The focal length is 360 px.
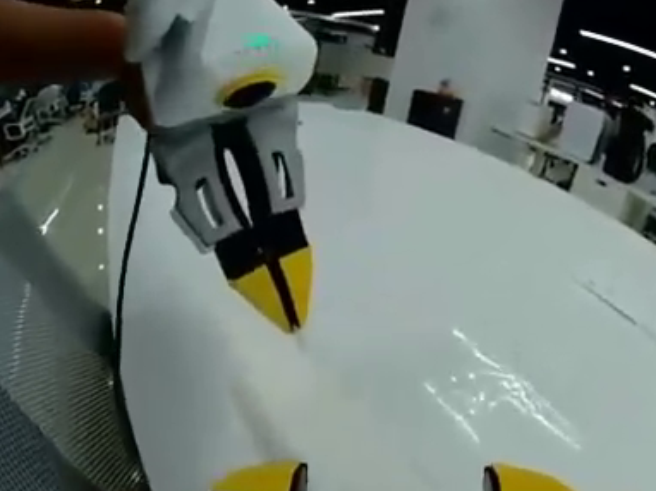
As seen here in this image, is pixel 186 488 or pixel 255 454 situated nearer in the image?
pixel 186 488

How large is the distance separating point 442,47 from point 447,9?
13.18 inches

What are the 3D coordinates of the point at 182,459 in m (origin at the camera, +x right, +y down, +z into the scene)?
(-0.101, 0.133, 0.196)

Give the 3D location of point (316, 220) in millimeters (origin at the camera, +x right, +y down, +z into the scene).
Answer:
(-17, -36, 529)

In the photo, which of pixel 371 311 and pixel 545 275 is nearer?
pixel 371 311

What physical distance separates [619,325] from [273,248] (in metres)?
0.464

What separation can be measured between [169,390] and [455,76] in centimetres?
288.5

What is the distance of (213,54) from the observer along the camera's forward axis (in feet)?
0.400

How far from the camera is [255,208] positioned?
21.5cm

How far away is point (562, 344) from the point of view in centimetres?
33.2

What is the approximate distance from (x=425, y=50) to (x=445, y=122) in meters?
0.651

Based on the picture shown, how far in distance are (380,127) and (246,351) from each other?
1.220 m

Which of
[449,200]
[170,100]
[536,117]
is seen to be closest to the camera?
[170,100]

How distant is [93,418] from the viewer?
8.57 inches

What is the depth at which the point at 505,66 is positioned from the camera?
2.395 metres

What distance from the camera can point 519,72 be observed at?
2.444 m

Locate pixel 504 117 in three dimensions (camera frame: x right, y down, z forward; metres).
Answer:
(1.345, -1.065, 2.543)

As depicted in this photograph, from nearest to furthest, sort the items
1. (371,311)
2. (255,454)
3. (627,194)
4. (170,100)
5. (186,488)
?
(170,100) < (186,488) < (255,454) < (371,311) < (627,194)

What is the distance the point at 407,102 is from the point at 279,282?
2.923 m

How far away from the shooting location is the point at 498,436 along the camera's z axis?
0.227 m

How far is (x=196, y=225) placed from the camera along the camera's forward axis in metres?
0.192

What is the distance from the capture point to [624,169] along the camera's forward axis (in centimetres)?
169.8

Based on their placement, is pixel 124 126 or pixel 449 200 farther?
pixel 124 126
